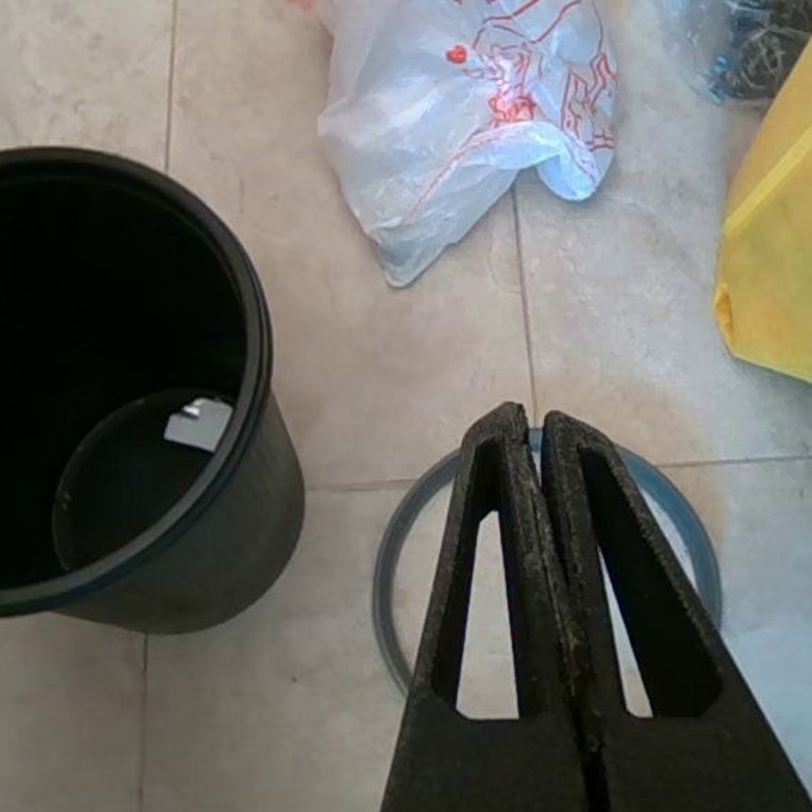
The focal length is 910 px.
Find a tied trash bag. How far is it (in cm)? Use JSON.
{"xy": [476, 91], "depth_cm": 70.9}
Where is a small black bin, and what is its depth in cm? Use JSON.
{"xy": [13, 386], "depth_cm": 66.1}
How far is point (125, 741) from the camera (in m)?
0.641
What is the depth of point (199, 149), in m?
0.796
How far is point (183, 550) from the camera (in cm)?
44.8
